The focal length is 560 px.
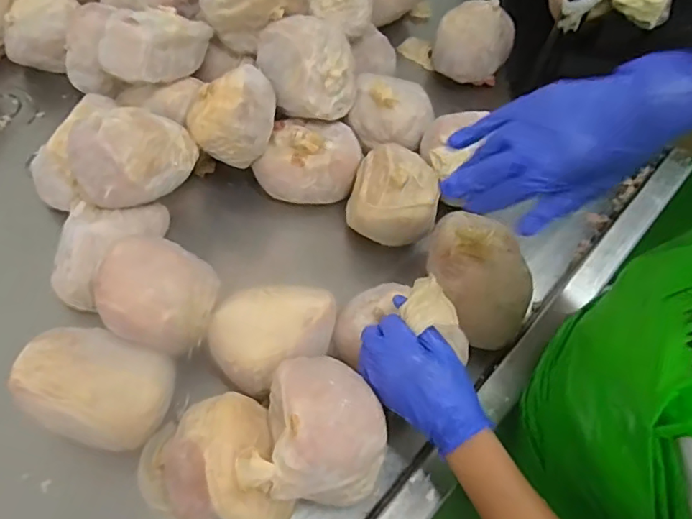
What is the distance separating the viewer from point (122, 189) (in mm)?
592

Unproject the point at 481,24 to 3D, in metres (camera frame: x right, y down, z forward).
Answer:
(0.205, -0.357, 0.863)

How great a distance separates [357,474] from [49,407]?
0.928 ft

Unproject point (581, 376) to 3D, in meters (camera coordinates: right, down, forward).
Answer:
(0.200, 0.100, 0.499)

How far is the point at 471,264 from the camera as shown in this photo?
1.998 ft

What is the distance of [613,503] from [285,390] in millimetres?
279

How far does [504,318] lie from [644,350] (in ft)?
0.696

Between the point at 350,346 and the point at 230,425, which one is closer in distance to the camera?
the point at 230,425

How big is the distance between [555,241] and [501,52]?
33.0cm

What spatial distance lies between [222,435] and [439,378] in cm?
18.9

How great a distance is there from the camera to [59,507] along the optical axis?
546mm

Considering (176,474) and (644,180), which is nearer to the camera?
(176,474)

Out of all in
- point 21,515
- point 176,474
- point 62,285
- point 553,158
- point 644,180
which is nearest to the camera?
point 553,158

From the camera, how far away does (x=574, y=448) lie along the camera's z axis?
1.666ft

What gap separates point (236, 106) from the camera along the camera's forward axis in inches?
25.52

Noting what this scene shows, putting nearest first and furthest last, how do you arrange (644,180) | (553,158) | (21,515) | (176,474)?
(553,158) < (176,474) < (21,515) < (644,180)

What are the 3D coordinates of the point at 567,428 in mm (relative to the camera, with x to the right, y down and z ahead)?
(195, 149, 517)

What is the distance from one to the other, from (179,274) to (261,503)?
22.8 centimetres

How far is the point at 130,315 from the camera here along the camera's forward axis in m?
0.522

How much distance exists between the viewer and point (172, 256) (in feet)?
1.866

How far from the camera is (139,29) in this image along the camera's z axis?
2.146ft

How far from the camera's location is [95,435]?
50.8cm
